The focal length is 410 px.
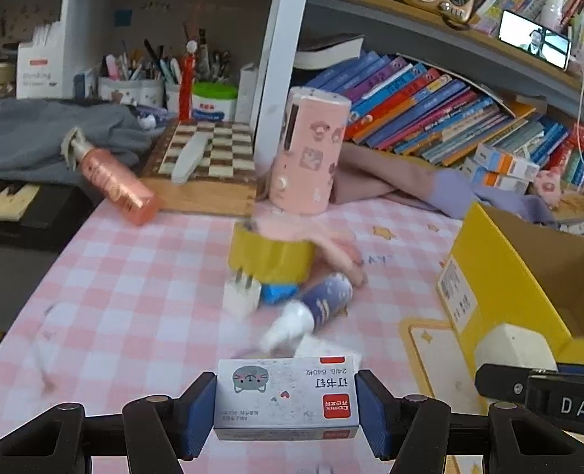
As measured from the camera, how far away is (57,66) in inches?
26.21

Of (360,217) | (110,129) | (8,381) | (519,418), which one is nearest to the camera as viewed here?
(519,418)

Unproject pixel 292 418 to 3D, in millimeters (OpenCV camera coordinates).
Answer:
(0, 61, 128)

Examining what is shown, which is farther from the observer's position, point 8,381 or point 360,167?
point 360,167

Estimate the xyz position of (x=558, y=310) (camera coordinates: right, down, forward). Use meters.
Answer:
(0.378, 0.094, 0.486)

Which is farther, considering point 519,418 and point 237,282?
point 237,282

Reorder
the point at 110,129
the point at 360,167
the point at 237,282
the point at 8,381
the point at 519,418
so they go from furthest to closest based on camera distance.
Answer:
the point at 360,167 > the point at 110,129 > the point at 237,282 > the point at 8,381 > the point at 519,418

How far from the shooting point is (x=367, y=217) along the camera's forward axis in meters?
0.603

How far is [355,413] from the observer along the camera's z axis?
0.129 m

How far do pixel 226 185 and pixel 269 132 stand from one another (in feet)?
0.685

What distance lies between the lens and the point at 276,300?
1.258 ft

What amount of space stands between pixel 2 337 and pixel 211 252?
39.02 inches

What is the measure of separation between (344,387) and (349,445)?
0.164m

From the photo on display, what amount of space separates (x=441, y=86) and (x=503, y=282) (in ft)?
1.723

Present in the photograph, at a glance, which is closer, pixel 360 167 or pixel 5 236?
pixel 5 236

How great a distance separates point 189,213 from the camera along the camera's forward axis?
0.506 meters

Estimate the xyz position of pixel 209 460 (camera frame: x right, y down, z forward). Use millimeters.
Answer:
(-55, 145, 236)

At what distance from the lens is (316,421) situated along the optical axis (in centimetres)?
12.7

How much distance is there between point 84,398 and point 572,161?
108.9 centimetres

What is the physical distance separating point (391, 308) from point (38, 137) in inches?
20.78

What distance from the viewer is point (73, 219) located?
455 millimetres

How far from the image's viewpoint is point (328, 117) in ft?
1.634

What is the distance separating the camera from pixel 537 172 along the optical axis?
2.496 feet
